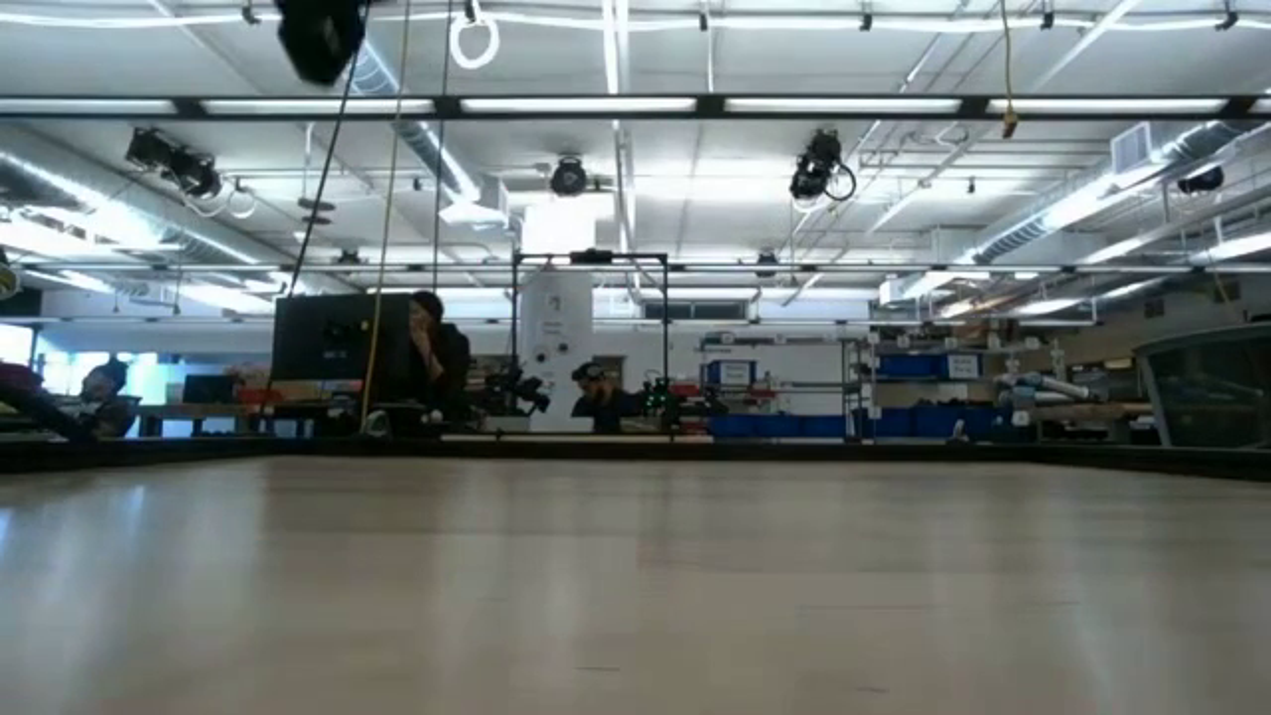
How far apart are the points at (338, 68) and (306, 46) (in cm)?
3.3
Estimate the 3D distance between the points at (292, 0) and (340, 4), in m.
0.035
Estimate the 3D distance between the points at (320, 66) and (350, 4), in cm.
6.2
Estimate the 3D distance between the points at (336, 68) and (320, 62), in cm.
1.9
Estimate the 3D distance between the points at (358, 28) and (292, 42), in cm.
6.1
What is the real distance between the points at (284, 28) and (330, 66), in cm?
3.7
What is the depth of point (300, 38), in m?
0.411
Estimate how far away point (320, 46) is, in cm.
44.7
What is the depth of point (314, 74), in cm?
43.4
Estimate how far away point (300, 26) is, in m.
0.423
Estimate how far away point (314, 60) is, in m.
0.421
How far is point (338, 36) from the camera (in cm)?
44.5
